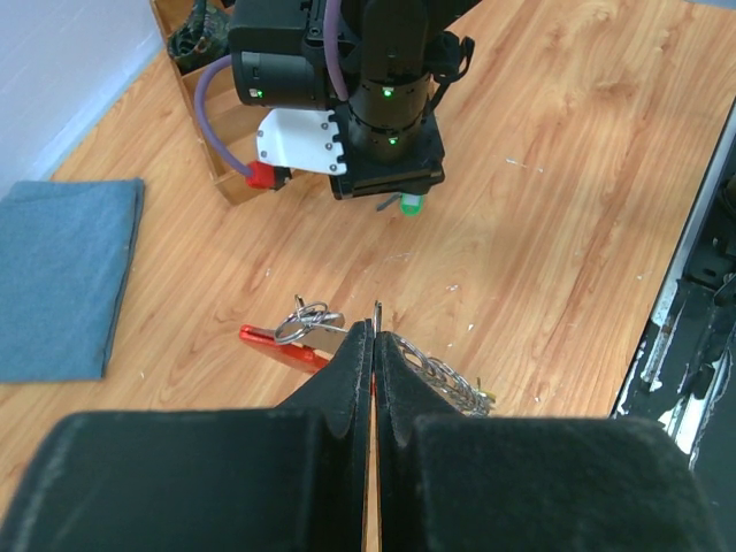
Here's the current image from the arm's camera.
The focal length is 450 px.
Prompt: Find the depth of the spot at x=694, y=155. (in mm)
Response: About 454 mm.

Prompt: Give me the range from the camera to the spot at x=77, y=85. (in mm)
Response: About 589 mm.

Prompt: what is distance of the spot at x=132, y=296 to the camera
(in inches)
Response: About 19.5 in.

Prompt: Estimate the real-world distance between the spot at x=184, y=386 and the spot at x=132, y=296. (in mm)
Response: About 128 mm.

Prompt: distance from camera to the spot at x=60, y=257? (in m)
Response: About 0.508 m.

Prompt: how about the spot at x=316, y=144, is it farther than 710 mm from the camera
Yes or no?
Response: No.

